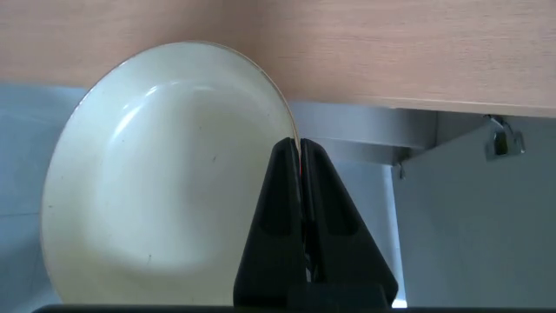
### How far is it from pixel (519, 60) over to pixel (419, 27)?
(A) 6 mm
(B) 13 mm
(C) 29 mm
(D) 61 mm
D

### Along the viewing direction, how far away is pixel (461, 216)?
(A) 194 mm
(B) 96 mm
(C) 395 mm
C

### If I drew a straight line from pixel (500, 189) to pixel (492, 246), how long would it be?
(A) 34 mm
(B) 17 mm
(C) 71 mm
C

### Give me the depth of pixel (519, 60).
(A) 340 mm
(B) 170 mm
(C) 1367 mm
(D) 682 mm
B

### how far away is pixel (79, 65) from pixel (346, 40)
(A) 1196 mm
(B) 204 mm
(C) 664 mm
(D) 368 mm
B

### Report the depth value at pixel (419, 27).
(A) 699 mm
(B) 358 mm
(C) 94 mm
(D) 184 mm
D

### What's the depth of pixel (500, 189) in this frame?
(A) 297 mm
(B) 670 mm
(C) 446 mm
A

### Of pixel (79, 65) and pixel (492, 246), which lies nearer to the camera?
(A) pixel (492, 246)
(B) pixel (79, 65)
B

